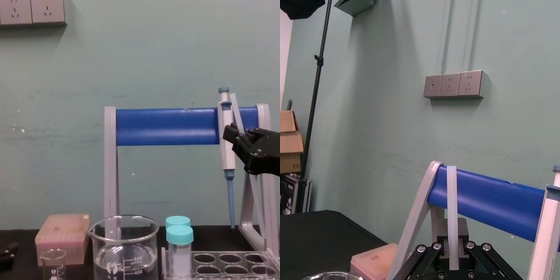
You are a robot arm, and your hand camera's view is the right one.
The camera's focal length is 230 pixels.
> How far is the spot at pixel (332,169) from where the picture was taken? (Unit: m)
roughly 1.543m
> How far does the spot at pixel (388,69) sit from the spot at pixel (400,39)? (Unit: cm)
roughly 16.0cm
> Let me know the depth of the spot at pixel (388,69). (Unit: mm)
roughly 1208mm
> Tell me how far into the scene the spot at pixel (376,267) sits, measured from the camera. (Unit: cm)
roughly 44.4cm
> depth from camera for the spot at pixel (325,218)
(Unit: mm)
roughly 777mm
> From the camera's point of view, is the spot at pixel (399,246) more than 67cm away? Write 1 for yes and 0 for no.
0
